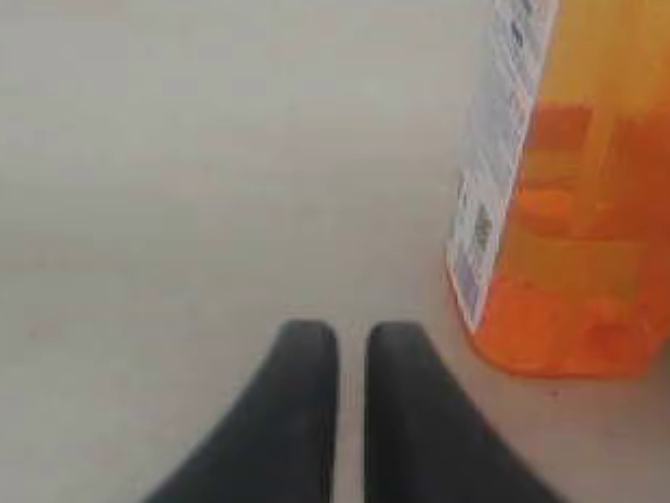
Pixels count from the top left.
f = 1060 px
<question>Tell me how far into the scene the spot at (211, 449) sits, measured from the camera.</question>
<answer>0.087 metres</answer>
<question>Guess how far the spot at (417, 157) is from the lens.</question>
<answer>0.497 metres</answer>
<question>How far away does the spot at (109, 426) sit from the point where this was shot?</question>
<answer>0.351 metres</answer>
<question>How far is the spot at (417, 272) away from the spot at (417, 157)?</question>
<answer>0.086 metres</answer>
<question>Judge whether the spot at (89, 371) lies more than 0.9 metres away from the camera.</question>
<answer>no</answer>
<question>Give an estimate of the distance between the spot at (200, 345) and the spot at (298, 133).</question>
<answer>0.152 metres</answer>
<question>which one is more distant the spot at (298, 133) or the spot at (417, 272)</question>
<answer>the spot at (298, 133)</answer>
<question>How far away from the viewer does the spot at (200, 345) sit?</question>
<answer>0.384 metres</answer>
